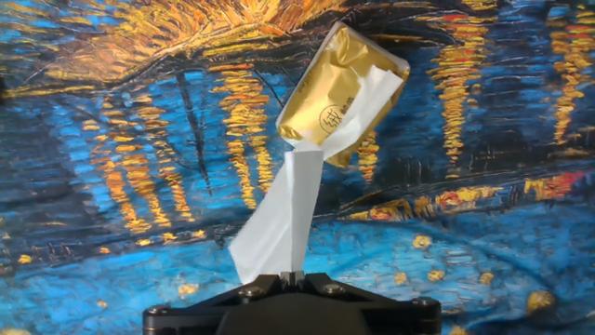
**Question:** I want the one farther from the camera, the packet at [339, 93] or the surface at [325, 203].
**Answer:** the surface at [325, 203]

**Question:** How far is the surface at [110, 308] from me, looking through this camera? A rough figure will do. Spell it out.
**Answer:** twenty-four inches

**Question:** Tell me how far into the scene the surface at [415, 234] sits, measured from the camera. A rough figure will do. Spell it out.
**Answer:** twenty-four inches

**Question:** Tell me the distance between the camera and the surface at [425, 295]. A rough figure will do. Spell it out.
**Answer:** twenty-six inches

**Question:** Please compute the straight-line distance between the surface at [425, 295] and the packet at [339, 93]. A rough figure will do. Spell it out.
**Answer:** sixteen inches

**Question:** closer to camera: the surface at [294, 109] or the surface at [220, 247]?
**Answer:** the surface at [294, 109]

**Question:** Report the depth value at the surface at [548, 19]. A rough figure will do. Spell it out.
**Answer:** eighteen inches

